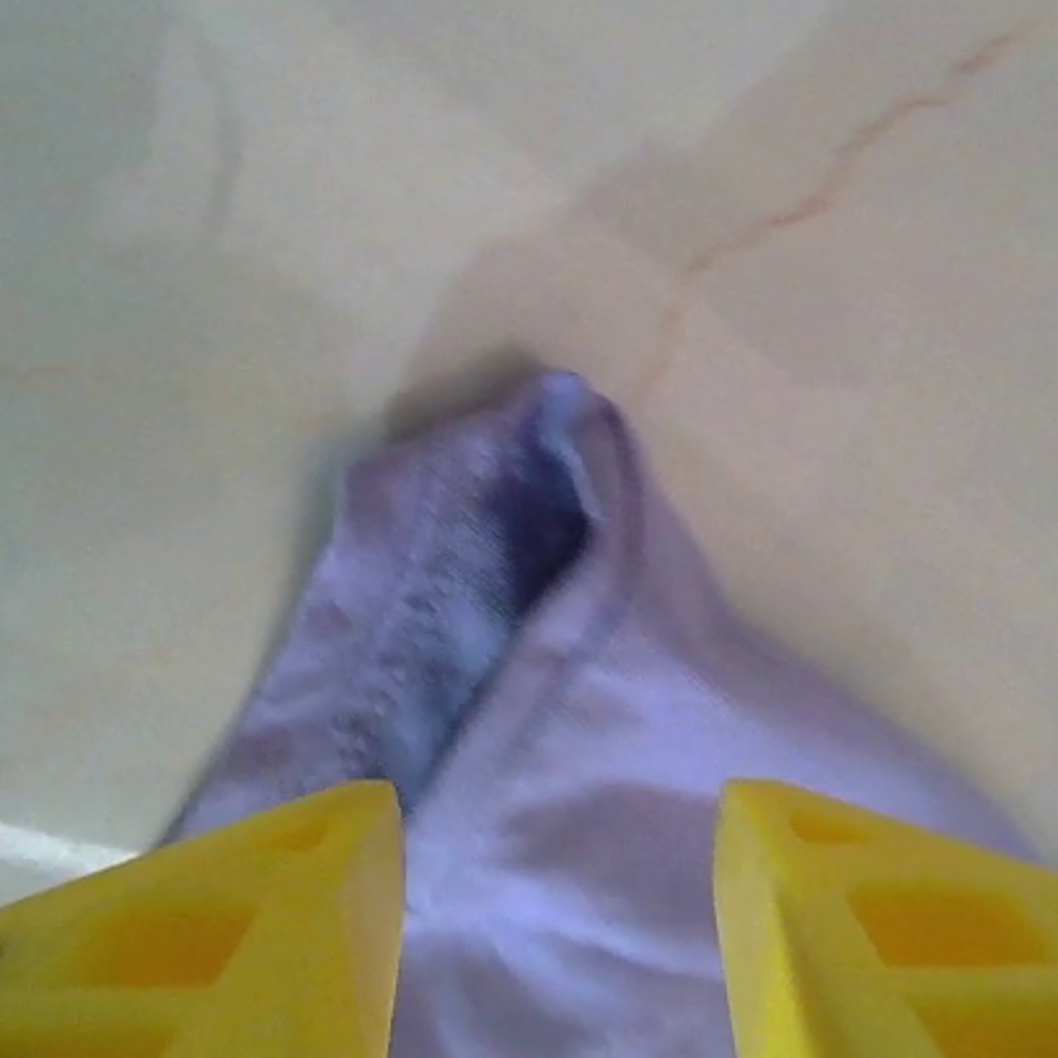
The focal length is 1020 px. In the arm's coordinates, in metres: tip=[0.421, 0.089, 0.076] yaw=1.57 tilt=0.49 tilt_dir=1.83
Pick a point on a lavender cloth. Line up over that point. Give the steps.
Lavender cloth: at (516, 647)
Spot straight below the gripper: (377, 598)
Error right in the picture ≈ 0.018 m
Error up in the picture ≈ -0.010 m
Picture right, in the arm's axes = (cos(yaw), sin(yaw)) = (cos(1.57), sin(1.57)) = (0.001, 1.000)
Picture up, in the arm's axes = (-sin(yaw), cos(yaw)) = (-1.000, 0.001)
Move = error right × picture right + error up × picture up = 0.018 × (0.001, 1.000) + (-0.010) × (-1.000, 0.001) = (0.010, 0.018) m
Goal = tip + move = (0.421, 0.089) + (0.010, 0.018) = (0.431, 0.107) m
Distance to move = √(0.010² + 0.018²) = 0.021 m
Lined up before the move (within 0.02 m)? 0.021 ≥ 0.02, so no
